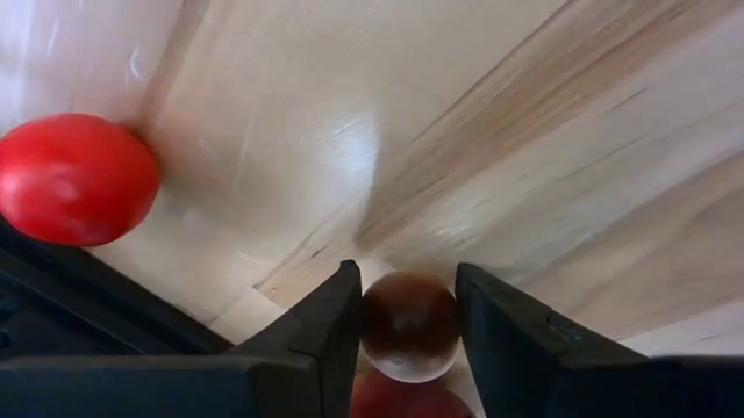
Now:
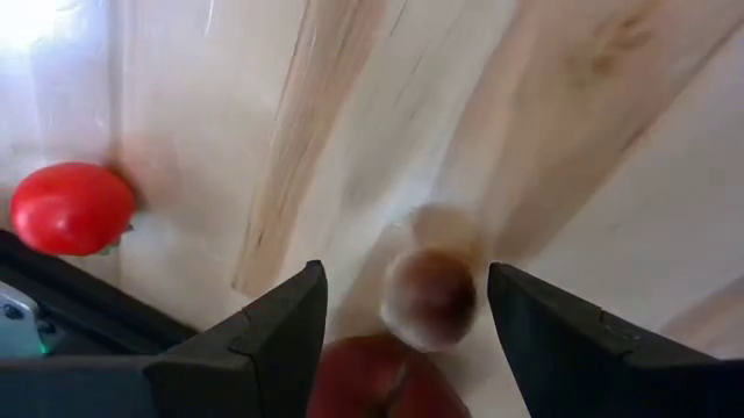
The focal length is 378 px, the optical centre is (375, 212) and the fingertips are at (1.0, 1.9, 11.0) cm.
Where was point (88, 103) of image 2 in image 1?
[130, 45]
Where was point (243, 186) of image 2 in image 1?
[323, 198]
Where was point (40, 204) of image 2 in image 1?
[35, 163]
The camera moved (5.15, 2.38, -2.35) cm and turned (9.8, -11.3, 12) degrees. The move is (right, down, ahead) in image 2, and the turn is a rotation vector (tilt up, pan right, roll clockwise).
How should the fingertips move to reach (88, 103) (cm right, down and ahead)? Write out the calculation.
In image 1: (130, 45)
Lens distortion: small
Without the rotation = (130, 45) rotated by (-9.8, 11.3, -12) degrees = (215, 168)
Shift in x = 215 − 88 = 127 px
Pixels from centre = 215 − 375 = -160 px
Depth = (focal length × move right − pixels from centre × move ahead) / shift = (378 × 5.15 − (-160) × (-2.35)) / 127 = (1946.7 − 376) / 127 = 1570.7 / 127 = 12.4 cm
Right of the camera = (x − centre x) × depth / focal length = (88 − 375) × 12.4 / 378 = -9.4 cm
Down from the camera = (y − centre y) × depth / focal length = (103 − 212) × 12.4 / 378 = -3.6 cm
Offset = (right, down, depth) − fingertips = (-9.4, -3.6, 12.4) − (1.0, 1.9, 11.0) = (-10.4, -5.5, 1.4) cm
Between the fingers? no
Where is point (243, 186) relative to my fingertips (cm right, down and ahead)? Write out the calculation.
In image 1: (323, 198)
Lens distortion: small
Without the rotation = (323, 198) rotated by (-9.8, 11.3, -12) degrees = (402, 266)
Shift in x = 402 − 243 = 159 px
Pixels from centre = 402 − 375 = 27 px
Depth = (focal length × move right − pixels from centre × move ahead) / shift = (378 × 5.15 − 27 × (-2.35)) / 159 = (1946.7 − (-63.45)) / 159 = 2010.15 / 159 = 12.6 cm
Right of the camera = (x − centre x) × depth / focal length = (243 − 375) × 12.6 / 378 = -4.4 cm
Down from the camera = (y − centre y) × depth / focal length = (186 − 212) × 12.6 / 378 = -0.9 cm
Offset = (right, down, depth) − fingertips = (-4.4, -0.9, 12.6) − (1.0, 1.9, 11.0) = (-5.4, -2.8, 1.6) cm
Between the fingers? no
